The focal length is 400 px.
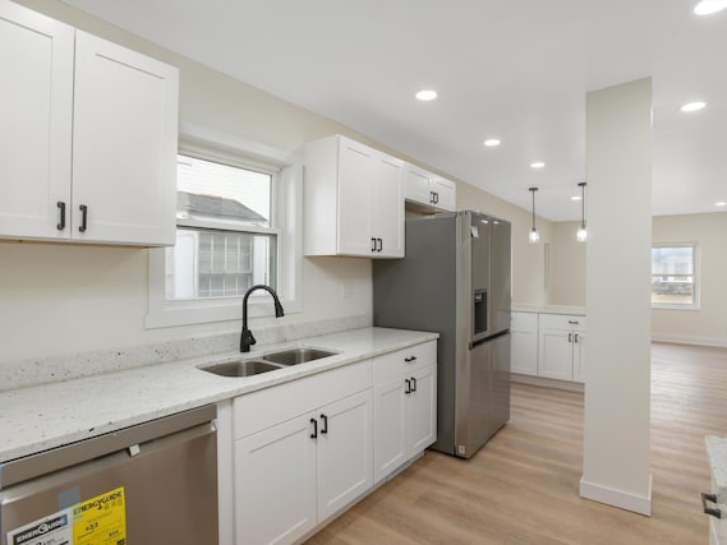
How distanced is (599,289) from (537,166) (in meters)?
2.44

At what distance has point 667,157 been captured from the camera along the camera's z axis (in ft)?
13.2

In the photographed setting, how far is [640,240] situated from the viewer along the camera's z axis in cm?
229

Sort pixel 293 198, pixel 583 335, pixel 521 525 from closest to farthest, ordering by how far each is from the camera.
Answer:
pixel 521 525, pixel 293 198, pixel 583 335

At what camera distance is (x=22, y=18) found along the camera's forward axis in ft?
4.47

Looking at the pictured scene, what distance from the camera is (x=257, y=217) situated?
2.71m

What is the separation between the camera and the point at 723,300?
24.9ft

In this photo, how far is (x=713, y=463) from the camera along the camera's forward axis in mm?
974

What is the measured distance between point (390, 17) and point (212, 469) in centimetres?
207

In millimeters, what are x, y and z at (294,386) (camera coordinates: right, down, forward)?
(-319, 526, 1853)

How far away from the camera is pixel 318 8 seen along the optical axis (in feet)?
5.90

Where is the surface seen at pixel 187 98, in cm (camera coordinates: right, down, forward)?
(-96, -94, 218)

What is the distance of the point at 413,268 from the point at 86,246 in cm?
217

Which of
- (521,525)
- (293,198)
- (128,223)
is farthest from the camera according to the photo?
(293,198)

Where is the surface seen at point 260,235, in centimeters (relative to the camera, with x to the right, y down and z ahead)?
(-70, -25, 272)

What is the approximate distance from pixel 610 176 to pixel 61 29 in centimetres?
274

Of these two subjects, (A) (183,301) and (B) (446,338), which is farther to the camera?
(B) (446,338)

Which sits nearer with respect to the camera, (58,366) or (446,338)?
(58,366)

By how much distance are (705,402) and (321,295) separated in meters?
4.41

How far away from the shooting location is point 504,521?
87.1 inches

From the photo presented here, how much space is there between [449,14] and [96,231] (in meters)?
1.77

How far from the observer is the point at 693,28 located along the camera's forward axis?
1.86m

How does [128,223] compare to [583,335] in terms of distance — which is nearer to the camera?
[128,223]
